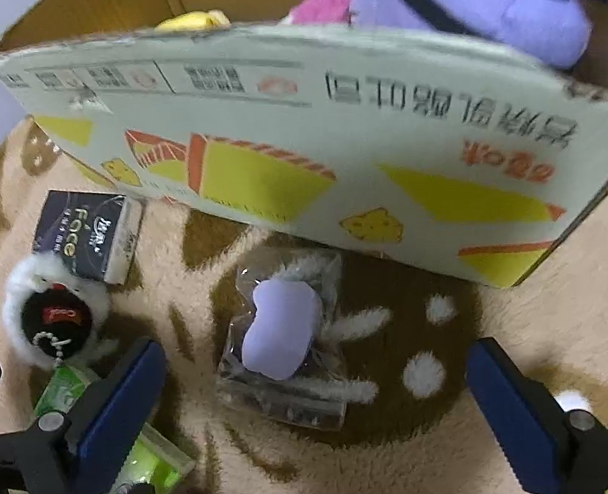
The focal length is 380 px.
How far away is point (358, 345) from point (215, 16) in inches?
7.87

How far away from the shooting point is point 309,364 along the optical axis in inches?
6.21

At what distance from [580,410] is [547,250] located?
0.204ft

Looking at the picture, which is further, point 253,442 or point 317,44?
point 253,442

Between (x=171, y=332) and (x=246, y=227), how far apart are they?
0.06 meters

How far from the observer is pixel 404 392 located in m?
0.15

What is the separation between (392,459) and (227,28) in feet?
0.52

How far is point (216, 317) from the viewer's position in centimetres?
17.2

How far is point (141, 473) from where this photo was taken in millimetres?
127

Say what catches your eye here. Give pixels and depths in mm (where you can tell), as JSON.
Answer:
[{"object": "clear bag", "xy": [282, 337]}, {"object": "cardboard box", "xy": [319, 135], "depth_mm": 97}]

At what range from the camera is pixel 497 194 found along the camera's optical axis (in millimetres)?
93

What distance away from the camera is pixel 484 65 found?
0.06 m

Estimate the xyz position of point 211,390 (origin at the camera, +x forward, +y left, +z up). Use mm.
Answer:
(162, 43, -66)

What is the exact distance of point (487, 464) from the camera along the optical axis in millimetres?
127

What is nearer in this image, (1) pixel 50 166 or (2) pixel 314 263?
(2) pixel 314 263

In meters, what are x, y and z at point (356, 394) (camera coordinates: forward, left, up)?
(0.150, -0.022, -0.062)

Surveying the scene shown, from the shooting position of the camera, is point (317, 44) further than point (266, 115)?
No

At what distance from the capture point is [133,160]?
15.3 centimetres
